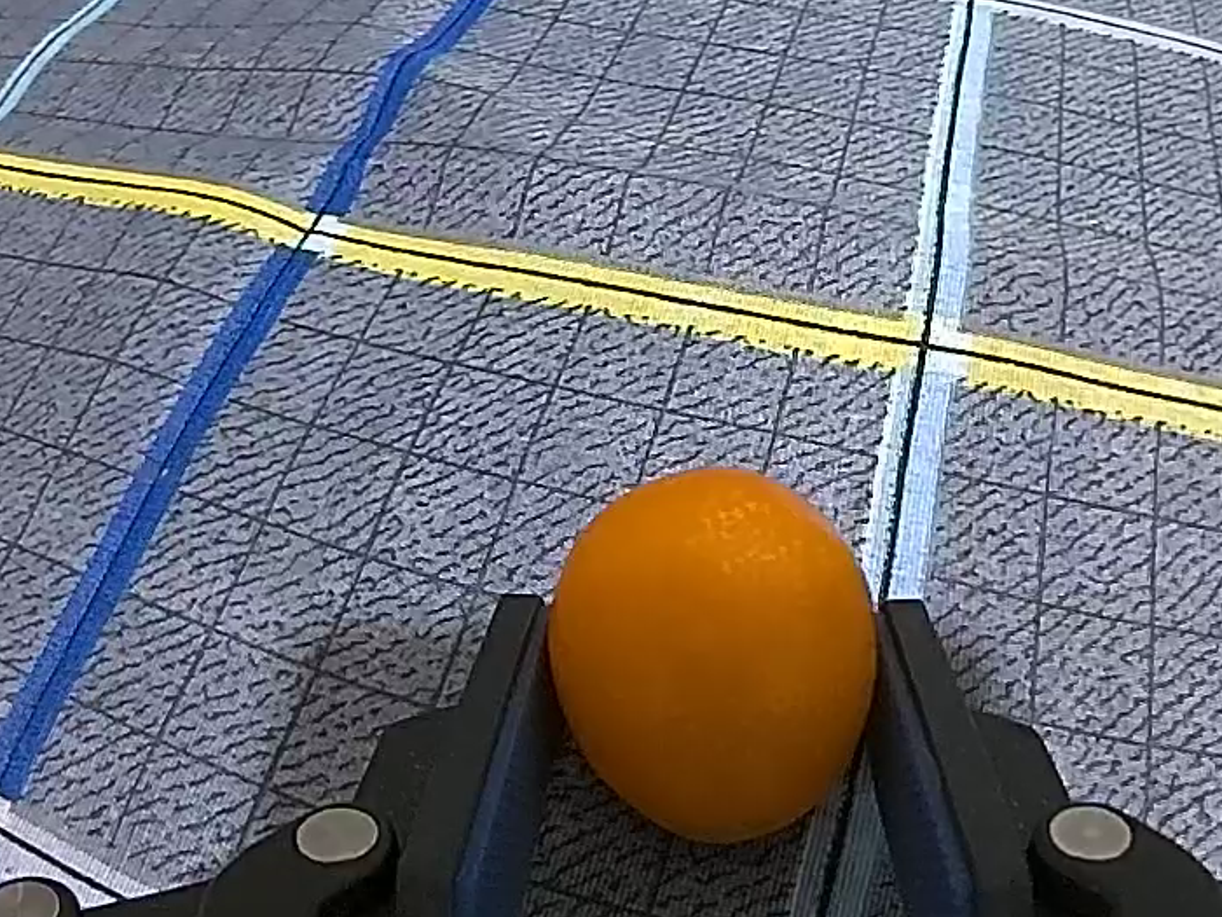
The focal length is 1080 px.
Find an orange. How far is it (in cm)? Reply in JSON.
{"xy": [711, 675], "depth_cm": 9.7}
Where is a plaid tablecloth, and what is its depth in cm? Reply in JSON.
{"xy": [1065, 46], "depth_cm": 21.2}
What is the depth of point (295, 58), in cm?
20.6
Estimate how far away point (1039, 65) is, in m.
0.21
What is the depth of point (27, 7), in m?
0.23
